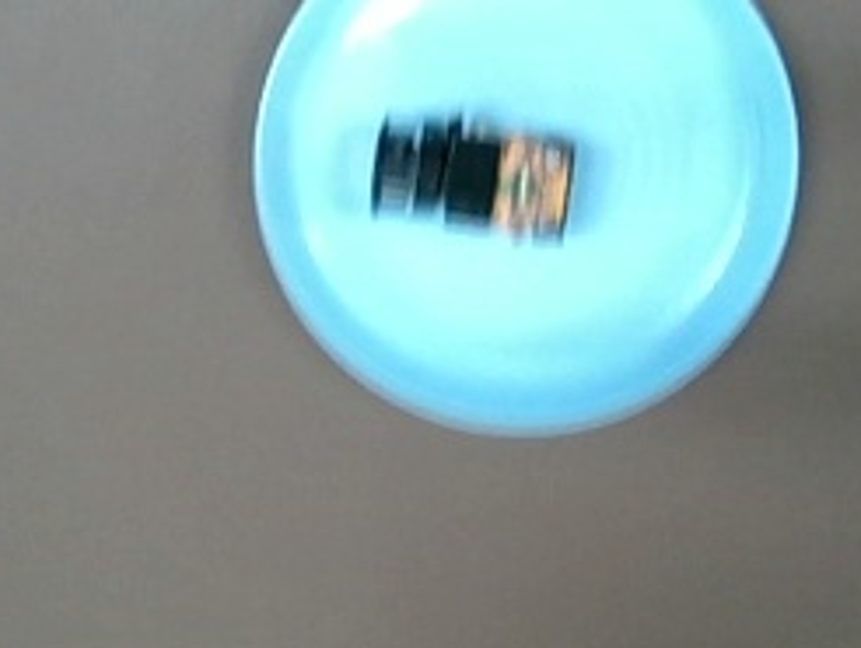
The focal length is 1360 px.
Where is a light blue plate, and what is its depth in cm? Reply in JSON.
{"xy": [551, 8], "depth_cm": 46.2}
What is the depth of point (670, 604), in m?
0.512
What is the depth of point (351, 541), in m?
0.519
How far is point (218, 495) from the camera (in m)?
0.520
